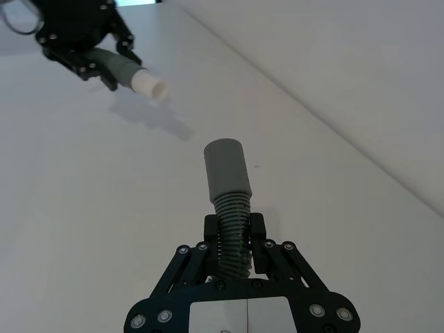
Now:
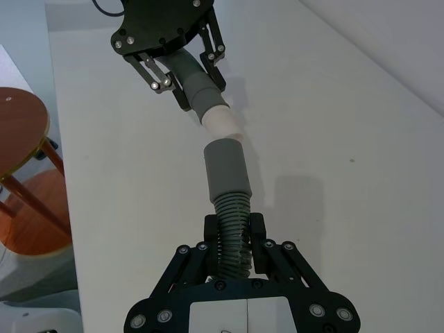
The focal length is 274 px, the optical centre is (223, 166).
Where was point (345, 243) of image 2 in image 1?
hidden
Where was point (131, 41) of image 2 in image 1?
moved
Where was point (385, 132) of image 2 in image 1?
[274, 138]
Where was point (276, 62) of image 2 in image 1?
[181, 87]
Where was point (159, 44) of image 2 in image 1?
moved
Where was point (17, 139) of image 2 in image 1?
out of view
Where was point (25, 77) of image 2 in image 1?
out of view
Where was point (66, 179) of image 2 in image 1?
out of view
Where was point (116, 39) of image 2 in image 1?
moved
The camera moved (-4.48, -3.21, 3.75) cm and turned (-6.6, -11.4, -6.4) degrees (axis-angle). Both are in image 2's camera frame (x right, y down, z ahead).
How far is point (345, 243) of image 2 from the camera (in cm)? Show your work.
Match in image 1: hidden, so can't triangulate
Estimated depth ≈ 28.4 cm
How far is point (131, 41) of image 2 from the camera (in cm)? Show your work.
Match in image 1: it moved, so can't triangulate
Estimated depth ≈ 23.0 cm
